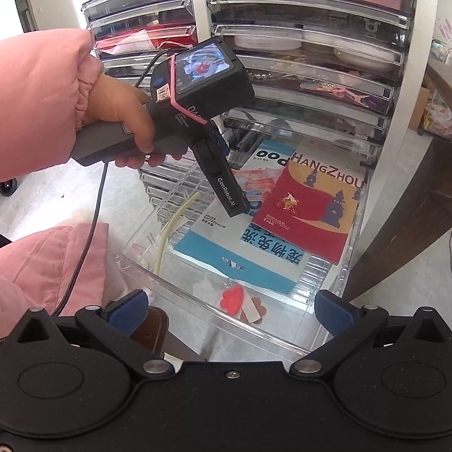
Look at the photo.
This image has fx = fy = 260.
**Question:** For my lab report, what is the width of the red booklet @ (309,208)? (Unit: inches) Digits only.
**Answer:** 4

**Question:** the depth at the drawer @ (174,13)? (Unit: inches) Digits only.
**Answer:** 10

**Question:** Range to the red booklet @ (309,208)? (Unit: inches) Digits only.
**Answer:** 13

